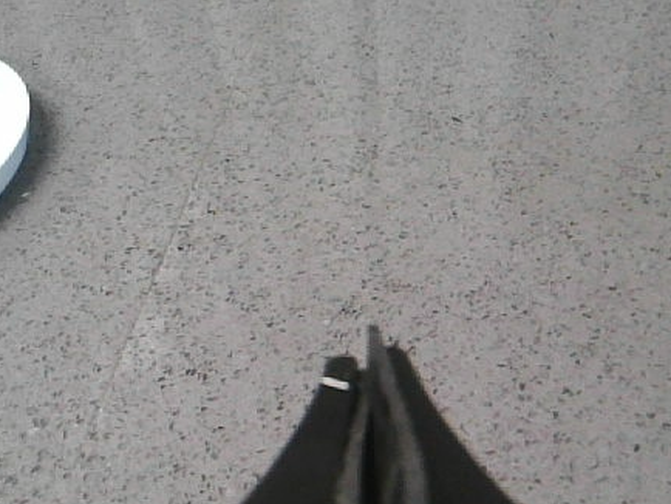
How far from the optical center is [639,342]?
0.280m

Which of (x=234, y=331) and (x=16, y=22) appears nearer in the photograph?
(x=234, y=331)

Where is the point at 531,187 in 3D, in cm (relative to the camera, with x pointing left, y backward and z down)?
(-8.9, -34.2, -2.9)

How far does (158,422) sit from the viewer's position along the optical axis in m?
0.273

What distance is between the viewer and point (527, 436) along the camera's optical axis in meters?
0.258

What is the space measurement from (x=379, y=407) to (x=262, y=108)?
32.2 centimetres

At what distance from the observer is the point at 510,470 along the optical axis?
0.250m

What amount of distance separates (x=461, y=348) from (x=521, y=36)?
0.227 m

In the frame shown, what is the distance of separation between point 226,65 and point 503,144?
0.550ft

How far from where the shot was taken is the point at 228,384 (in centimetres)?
28.1

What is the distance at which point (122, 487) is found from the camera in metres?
0.257

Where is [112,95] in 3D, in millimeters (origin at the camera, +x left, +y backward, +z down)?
(123, -419, -86)

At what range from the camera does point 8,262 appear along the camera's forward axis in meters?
0.334

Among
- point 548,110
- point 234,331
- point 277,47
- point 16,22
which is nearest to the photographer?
point 234,331

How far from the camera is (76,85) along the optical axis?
429 millimetres

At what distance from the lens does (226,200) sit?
351mm

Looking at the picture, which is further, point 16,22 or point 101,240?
point 16,22

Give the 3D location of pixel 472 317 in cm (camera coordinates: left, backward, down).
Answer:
(-5.3, -29.4, 2.5)

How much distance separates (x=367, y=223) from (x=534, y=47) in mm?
169

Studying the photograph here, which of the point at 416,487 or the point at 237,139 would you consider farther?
the point at 237,139

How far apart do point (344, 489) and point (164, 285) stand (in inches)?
9.82

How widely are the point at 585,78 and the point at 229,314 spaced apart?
23.0 cm

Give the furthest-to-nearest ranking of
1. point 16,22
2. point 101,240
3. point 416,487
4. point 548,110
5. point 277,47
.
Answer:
point 16,22
point 277,47
point 548,110
point 101,240
point 416,487
